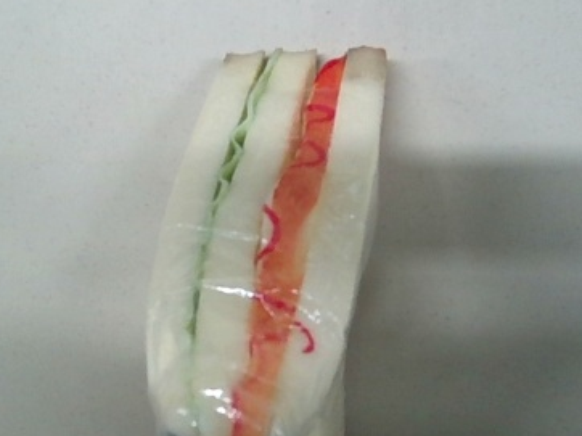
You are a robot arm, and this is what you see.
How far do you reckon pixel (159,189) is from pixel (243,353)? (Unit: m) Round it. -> Close to 0.09 m.
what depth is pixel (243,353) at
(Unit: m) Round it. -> 0.13 m or so.
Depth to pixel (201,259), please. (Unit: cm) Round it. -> It's roughly 14 cm from the lens.
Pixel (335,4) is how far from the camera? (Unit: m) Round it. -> Looks like 0.19 m.
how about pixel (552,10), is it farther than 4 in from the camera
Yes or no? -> yes
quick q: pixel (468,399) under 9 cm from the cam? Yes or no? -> no
